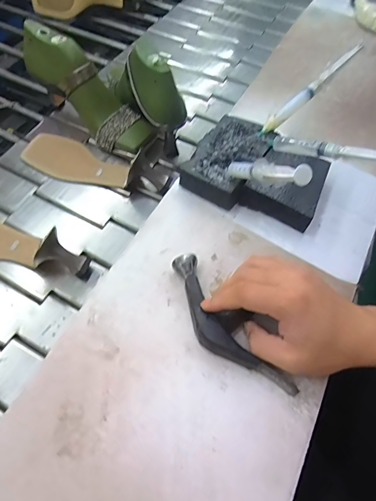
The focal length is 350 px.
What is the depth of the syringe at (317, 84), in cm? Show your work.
Edge pixels: (259, 134), (362, 47)
True span ≈ 17.4 cm
Span in pixels = √((362 - 259)² + (134 - 47)²) = 135 px
Depth = focal length × true span / span in pixels = 350 × 17.4 / 135 = 45.1 cm
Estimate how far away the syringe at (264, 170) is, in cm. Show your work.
Edge pixels: (228, 166), (311, 178)
True span ≈ 8.4 cm
Span in pixels = √((311 - 228)² + (178 - 166)²) = 84 px
Depth = focal length × true span / span in pixels = 350 × 8.4 / 84 = 35.0 cm
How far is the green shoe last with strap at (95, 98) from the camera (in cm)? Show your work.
Edge pixels: (23, 27), (142, 146)
True span ≈ 25.8 cm
Span in pixels = √((142 - 23)² + (146 - 27)²) = 168 px
Depth = focal length × true span / span in pixels = 350 × 25.8 / 168 = 53.8 cm
